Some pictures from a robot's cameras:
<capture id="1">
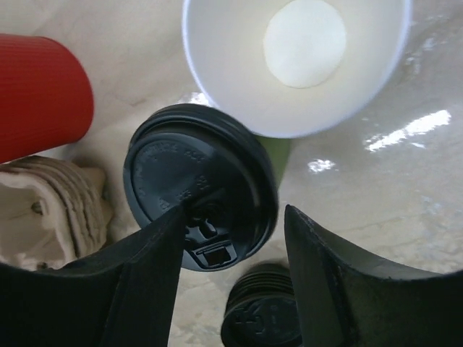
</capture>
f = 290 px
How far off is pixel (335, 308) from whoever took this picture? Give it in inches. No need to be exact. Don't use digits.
three inches
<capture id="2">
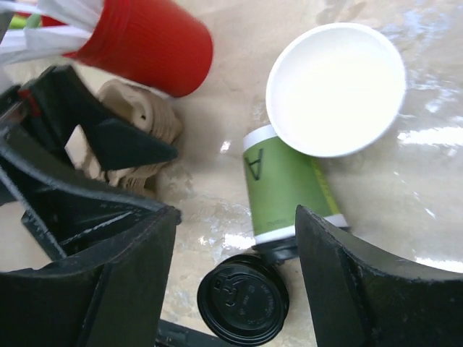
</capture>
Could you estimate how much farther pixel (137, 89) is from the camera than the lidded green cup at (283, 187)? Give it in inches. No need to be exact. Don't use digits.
three inches
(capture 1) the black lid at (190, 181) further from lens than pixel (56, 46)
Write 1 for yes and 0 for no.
0
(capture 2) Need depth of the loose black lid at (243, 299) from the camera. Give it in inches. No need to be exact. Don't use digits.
twelve inches
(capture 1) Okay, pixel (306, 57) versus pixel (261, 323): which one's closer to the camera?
pixel (306, 57)
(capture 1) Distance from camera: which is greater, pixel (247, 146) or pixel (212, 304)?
pixel (212, 304)
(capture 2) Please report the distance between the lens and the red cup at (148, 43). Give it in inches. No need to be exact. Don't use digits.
eleven inches
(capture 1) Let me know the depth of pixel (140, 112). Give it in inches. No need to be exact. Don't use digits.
eleven inches
